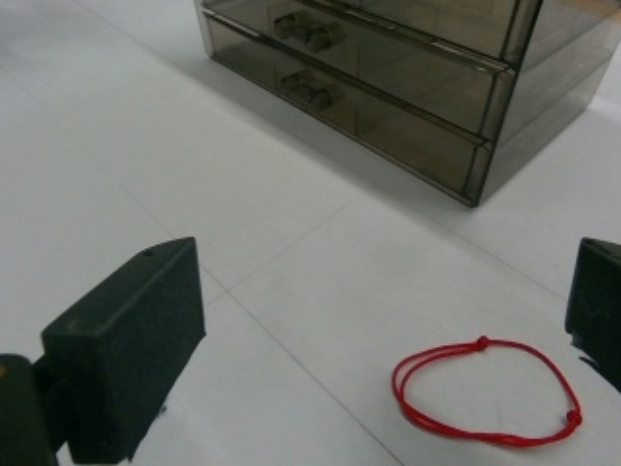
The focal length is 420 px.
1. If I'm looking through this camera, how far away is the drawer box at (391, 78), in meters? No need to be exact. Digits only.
0.20
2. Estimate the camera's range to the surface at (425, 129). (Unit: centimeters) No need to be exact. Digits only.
20
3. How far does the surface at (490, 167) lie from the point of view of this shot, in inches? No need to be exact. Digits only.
7
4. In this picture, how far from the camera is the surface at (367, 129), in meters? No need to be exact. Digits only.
0.23
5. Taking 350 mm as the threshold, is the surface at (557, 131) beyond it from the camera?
No
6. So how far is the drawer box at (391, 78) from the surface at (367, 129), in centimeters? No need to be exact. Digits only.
4
